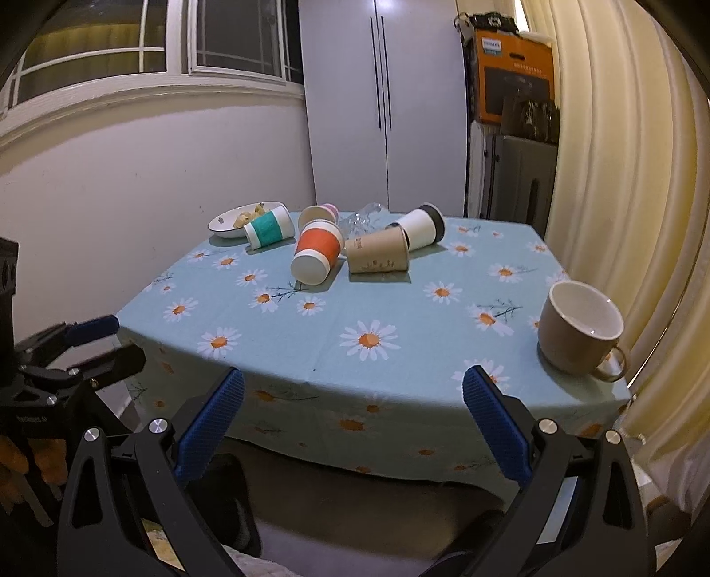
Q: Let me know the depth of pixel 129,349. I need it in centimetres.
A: Somewhere near 11.6 centimetres.
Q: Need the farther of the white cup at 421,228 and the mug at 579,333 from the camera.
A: The white cup lies farther out.
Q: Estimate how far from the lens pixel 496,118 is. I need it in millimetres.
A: Around 1014 millimetres.
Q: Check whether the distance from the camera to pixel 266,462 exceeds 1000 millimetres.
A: No
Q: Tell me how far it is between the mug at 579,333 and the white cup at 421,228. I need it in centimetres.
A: About 30.9 centimetres.
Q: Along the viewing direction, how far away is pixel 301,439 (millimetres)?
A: Approximately 346 millimetres.
